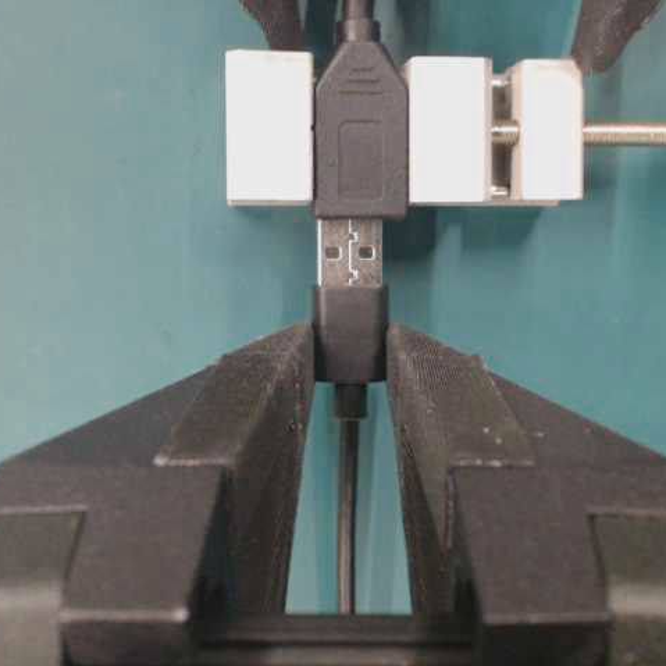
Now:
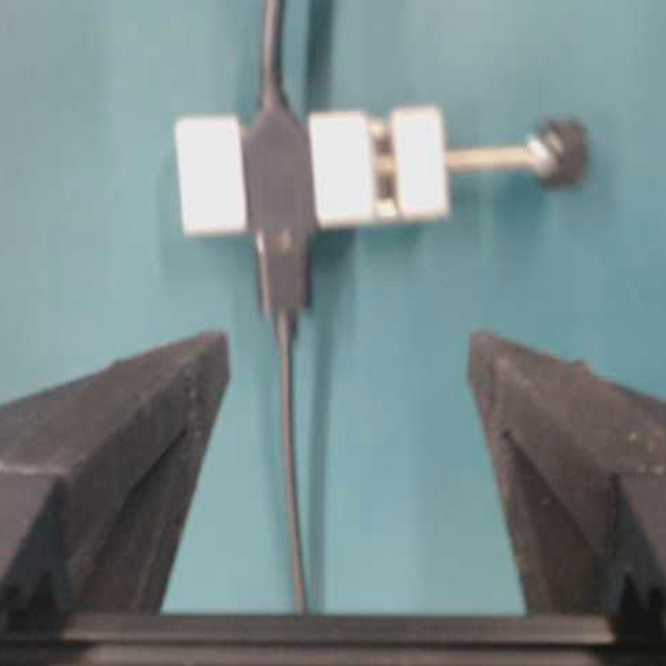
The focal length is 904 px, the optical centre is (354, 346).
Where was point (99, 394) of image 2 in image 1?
on the gripper
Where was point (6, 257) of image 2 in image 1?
out of view
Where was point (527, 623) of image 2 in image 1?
on the gripper
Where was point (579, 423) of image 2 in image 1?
on the gripper
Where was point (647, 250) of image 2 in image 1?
out of view
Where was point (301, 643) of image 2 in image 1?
on the gripper
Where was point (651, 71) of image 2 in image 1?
out of view
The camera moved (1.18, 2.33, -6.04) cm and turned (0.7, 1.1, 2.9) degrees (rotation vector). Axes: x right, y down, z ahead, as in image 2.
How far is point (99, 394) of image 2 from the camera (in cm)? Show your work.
Match in image 1: it moves with the camera, so can't triangulate
Depth by eye ≈ 10.7 cm
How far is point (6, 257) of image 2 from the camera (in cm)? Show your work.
Match in image 1: out of view, so can't triangulate
Depth by eye ≈ 22.3 cm
